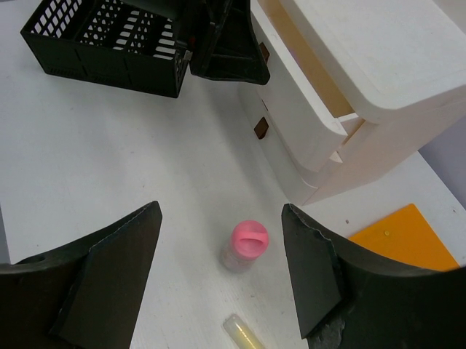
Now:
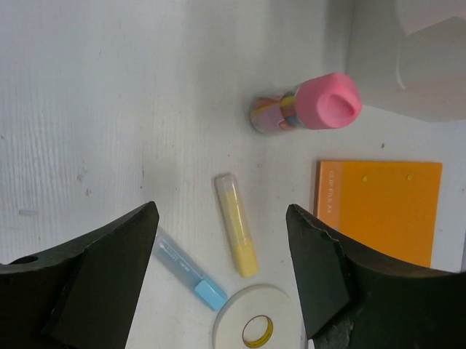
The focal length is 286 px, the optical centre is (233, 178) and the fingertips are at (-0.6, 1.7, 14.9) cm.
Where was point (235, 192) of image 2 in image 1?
[240, 327]
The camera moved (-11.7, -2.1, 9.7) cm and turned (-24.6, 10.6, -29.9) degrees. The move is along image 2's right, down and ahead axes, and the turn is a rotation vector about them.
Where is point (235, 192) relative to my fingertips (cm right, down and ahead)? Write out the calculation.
In image 1: (240, 327)
Lens distortion: small
Without the rotation = (240, 327) rotated by (24.6, -10.6, 29.9) degrees = (151, 172)
Parallax in x = 151 - 235 = -84 px
Pixels from centre = 151 - 233 = -82 px
Depth = (focal length * move right - pixels from centre * move ahead) / parallax = (286 * (-11.7) - (-82) * 9.7) / (-84) = (-3346.2 - (-795.4)) / (-84) = -2550.8 / (-84) = 30.4 cm
Right of the camera = (x - centre x) * depth / focal length = (235 - 233) * 30.4 / 286 = 0.2 cm
Down from the camera = (y - centre y) * depth / focal length = (192 - 178) * 30.4 / 286 = 1.5 cm
From the fingertips = (right, down, depth) - fingertips = (0.2, 1.5, 30.4) - (-0.6, 1.7, 14.9) = (0.8, -0.2, 15.5) cm
Would the fingertips close on that exact spot? no
